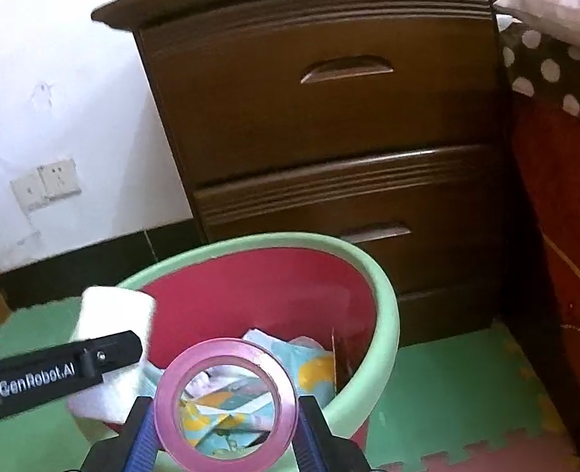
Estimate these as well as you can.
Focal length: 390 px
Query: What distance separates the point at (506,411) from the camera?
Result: It's 41.1 cm away.
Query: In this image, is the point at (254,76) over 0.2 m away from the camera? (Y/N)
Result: Y
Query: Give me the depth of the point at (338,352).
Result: Somewhere near 34.2 cm.
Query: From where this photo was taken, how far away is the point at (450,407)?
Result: 43.7 cm or so.
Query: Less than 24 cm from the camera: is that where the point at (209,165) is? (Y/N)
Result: N
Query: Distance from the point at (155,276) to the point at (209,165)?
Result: About 13.3 cm.
